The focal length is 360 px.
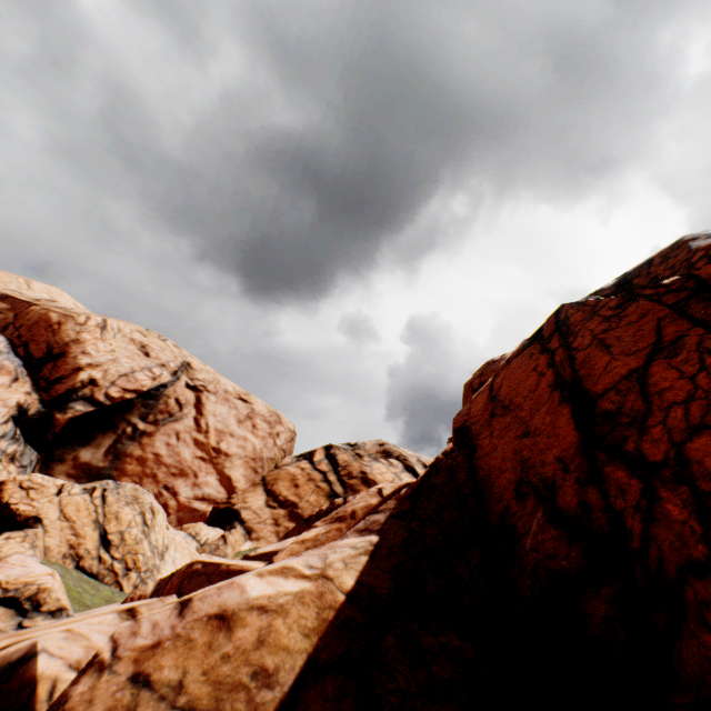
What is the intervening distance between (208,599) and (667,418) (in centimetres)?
976

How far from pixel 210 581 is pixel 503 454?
434 inches

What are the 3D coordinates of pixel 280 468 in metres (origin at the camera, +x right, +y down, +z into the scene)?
(-7.98, 12.00, 37.84)

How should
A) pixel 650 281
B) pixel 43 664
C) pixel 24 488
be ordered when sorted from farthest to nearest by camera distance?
pixel 24 488 > pixel 650 281 > pixel 43 664

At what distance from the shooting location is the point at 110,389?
98.0 ft

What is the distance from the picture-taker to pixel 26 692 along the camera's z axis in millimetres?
7152

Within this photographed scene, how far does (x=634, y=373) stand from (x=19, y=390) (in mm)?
35217

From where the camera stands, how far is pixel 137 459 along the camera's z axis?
30703mm

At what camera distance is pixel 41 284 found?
1490 inches

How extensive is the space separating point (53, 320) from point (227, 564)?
26956 mm

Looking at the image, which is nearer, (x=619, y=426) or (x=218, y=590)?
(x=218, y=590)

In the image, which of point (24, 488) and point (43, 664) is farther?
point (24, 488)

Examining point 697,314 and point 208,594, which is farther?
point 697,314

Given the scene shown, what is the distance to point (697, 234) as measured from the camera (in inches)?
440

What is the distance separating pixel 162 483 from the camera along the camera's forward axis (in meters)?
31.0

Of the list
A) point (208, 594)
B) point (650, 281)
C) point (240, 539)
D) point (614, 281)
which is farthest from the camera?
point (240, 539)

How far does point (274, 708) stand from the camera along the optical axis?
5660 millimetres

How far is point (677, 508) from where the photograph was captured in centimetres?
626

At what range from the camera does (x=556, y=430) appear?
9.74 metres

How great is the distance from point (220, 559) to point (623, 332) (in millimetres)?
15570

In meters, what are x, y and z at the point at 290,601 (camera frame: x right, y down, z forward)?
(-1.28, 4.83, 6.98)

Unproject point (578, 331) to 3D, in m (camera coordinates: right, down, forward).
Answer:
(6.86, -0.74, 10.95)

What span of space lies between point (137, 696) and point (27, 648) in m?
5.17
